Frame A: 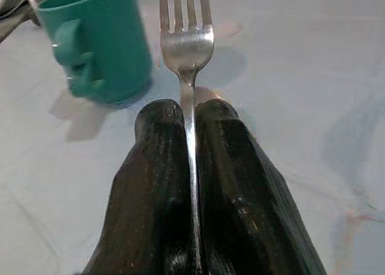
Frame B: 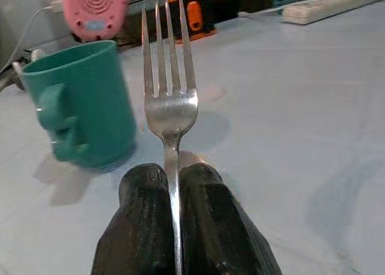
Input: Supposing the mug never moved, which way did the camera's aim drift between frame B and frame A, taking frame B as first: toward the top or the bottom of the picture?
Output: the bottom
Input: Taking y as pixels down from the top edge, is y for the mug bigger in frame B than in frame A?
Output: yes
